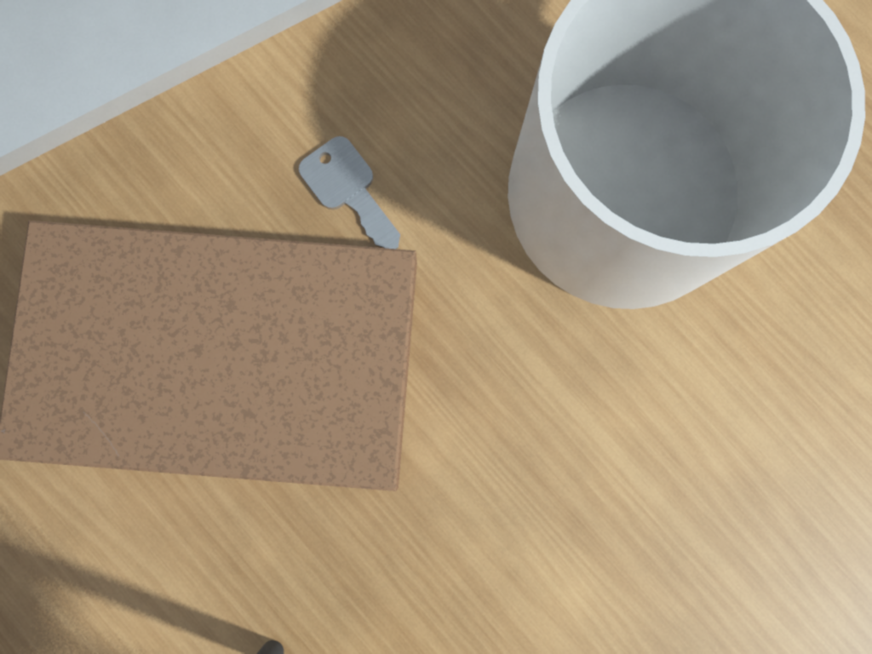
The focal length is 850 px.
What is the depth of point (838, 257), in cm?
27.6
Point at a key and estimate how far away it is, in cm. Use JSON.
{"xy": [348, 187], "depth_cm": 27.6}
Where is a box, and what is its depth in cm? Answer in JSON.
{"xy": [209, 356], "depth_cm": 25.1}
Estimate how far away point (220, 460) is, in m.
0.247
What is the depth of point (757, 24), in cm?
22.3
